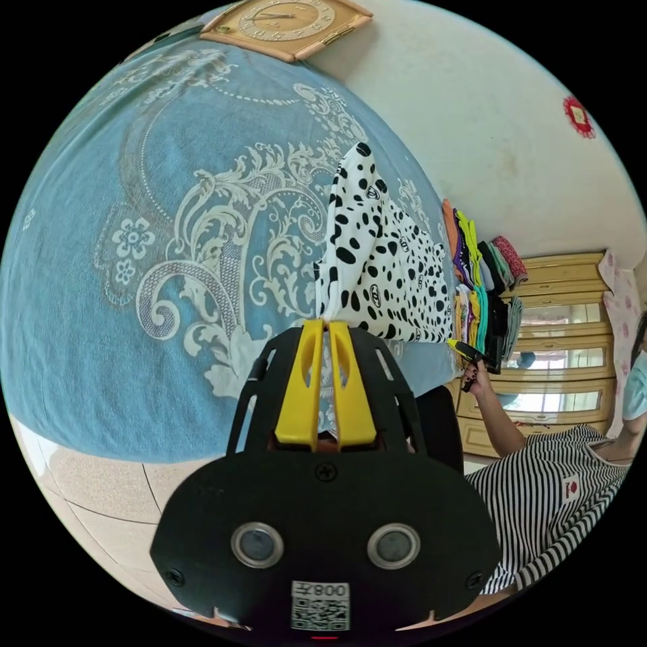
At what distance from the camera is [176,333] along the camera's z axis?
0.158 metres

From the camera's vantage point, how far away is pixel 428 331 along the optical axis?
0.527 meters

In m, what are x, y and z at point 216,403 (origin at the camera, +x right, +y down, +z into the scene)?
(-0.116, 0.078, 0.174)

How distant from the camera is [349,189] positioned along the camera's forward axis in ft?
1.054

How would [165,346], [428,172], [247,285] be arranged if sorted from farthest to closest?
[428,172], [247,285], [165,346]

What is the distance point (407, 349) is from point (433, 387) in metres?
0.303

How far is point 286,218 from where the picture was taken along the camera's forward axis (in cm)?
25.1

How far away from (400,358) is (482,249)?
163.2 cm

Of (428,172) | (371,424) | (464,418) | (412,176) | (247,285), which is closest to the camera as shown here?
(371,424)

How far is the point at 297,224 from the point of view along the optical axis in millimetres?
264

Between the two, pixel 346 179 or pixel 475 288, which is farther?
pixel 475 288

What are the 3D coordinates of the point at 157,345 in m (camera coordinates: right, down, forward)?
(-0.166, 0.015, 0.144)

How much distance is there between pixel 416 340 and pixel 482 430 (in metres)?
2.251

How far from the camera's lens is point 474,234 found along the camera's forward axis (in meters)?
0.953

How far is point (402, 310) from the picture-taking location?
0.449 m

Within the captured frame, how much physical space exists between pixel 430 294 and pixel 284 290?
1.800 ft

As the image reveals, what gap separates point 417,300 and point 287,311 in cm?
42.8

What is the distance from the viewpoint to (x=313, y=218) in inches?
11.19

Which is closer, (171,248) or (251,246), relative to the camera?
(171,248)

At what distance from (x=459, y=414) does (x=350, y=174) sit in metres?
2.552

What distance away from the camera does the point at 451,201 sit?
40.68 inches

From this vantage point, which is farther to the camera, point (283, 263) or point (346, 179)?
point (346, 179)

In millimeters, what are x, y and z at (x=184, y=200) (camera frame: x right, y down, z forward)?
(-164, -151, 153)
